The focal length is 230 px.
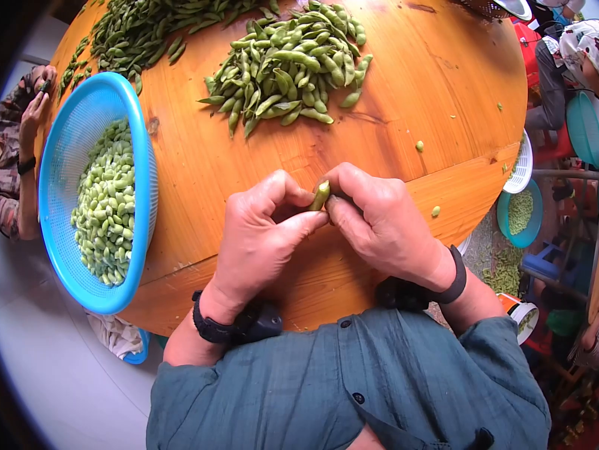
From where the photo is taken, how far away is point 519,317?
796mm

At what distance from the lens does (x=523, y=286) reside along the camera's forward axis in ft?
3.39

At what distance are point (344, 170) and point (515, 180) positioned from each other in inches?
48.94

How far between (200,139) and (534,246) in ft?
6.58

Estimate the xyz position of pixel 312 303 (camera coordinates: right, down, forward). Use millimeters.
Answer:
(14, 96, 274)

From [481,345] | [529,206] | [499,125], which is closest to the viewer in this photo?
[481,345]

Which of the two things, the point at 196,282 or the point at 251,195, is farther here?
the point at 196,282

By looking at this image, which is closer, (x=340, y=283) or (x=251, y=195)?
(x=251, y=195)

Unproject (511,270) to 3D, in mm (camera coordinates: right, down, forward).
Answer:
(1421, 317, 1038)

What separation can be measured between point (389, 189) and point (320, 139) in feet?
0.35

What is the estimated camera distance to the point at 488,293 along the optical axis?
0.20 meters

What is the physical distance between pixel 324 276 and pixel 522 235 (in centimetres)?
159.9

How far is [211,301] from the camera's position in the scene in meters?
0.20

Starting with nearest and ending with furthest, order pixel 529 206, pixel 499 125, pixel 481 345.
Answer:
pixel 481 345 → pixel 499 125 → pixel 529 206

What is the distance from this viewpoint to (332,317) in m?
0.28

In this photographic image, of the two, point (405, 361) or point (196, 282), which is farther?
point (196, 282)

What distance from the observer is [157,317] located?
0.29 metres

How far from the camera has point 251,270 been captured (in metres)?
0.18

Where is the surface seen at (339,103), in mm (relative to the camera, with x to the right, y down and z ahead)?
(42, -136, 230)

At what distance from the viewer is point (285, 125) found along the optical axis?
0.777 feet

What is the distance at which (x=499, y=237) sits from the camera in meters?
1.02

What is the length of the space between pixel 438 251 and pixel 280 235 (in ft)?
0.47

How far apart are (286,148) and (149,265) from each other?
0.807ft
